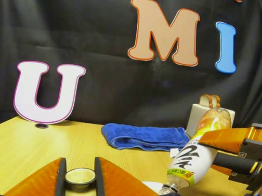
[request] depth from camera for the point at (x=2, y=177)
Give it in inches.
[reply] Roughly 8.2 in.
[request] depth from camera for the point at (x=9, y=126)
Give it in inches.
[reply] Roughly 18.6 in.
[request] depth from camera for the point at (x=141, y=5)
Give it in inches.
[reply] Roughly 25.3 in.
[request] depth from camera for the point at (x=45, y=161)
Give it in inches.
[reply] Roughly 12.9 in.
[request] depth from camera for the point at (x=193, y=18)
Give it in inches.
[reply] Roughly 27.2 in.
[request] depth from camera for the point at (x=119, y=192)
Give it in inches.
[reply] Roughly 4.0 in.
